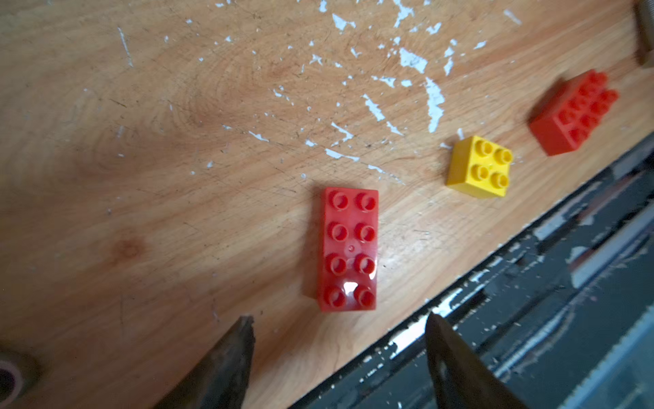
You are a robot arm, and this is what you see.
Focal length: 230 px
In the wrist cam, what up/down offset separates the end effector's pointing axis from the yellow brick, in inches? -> up: 1.6 in
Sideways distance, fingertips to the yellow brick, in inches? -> right: 3.9 in
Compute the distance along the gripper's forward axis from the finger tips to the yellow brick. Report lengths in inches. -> ~3.2 in
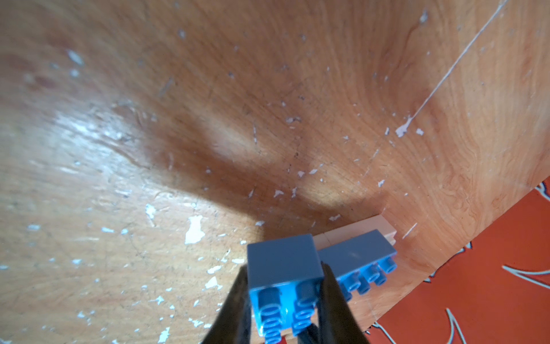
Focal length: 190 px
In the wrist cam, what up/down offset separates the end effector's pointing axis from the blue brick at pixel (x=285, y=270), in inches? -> up: 0.5 in
